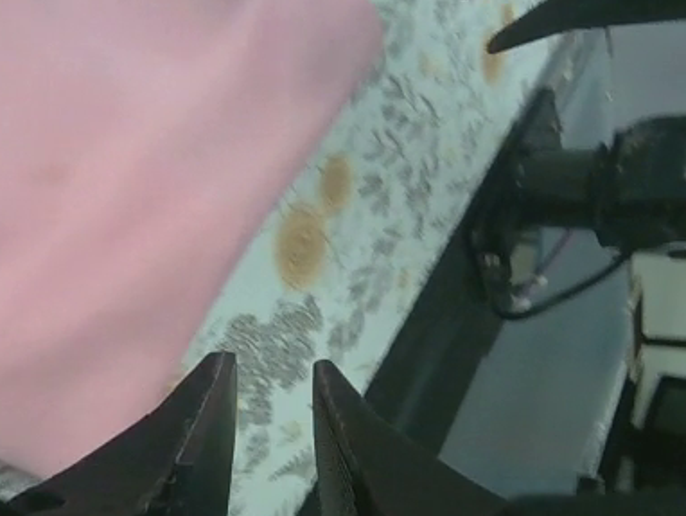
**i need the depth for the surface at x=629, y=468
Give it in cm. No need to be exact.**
Estimated at 243 cm.

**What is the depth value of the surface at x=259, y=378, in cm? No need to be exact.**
Somewhere near 32 cm.

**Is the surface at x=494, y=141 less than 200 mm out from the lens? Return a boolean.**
False

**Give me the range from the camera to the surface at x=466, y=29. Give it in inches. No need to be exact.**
It's 19 in away.

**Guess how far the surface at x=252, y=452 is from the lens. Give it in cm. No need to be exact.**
Somewhere near 32 cm.

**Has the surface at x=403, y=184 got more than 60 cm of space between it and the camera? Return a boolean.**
False

